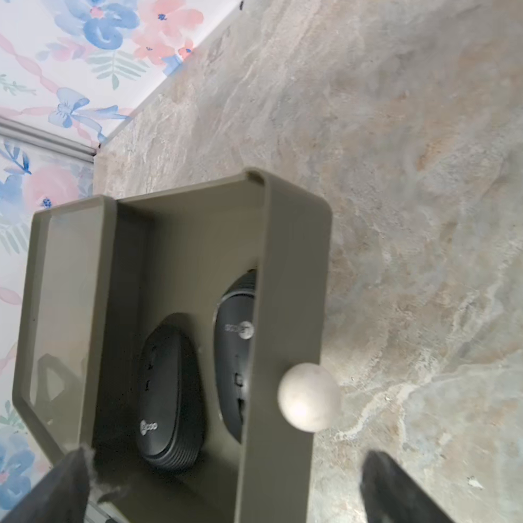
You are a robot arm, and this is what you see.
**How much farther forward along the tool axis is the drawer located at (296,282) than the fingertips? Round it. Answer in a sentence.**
Projected onto the approach axis, the distance from the fingertips to the drawer located at (296,282) comes to 9 cm.

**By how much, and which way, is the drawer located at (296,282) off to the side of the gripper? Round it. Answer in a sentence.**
Measured left/right from the fingertips, the drawer located at (296,282) sits 3 cm right.

